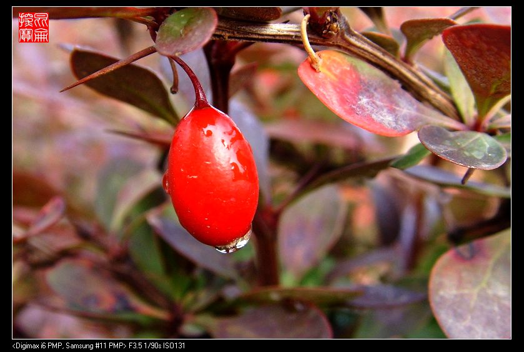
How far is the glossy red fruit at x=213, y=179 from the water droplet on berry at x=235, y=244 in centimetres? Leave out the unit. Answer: 0.5
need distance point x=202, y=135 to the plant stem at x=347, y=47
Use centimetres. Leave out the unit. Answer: 1.4
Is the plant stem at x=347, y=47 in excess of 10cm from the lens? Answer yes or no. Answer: No.
